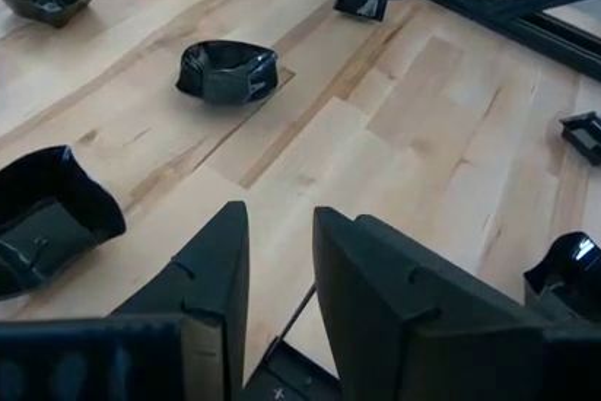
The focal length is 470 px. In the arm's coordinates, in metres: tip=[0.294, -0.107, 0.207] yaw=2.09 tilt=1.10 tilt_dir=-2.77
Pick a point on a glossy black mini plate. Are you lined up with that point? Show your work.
Glossy black mini plate: pixel (26, 219)
Going straight down, the gripper lands: below the picture
Error right in the picture ≈ -0.105 m
Error up in the picture ≈ 0.119 m
Picture right, in the arm's axes = (cos(yaw), sin(yaw)) = (cos(2.09), sin(2.09)) = (-0.496, 0.868)
Picture up, in the arm's axes = (-sin(yaw), cos(yaw)) = (-0.868, -0.496)
Move = error right × picture right + error up × picture up = -0.105 × (-0.496, 0.868) + 0.119 × (-0.868, -0.496) = (-0.051, -0.150) m
Goal = tip + move = (0.294, -0.107) + (-0.051, -0.150) = (0.243, -0.257) m
Length of the move = √((-0.051)² + (-0.150)²) = 0.158 m
Lined up (within 0.02 m)? 0.158 ≥ 0.02, so no
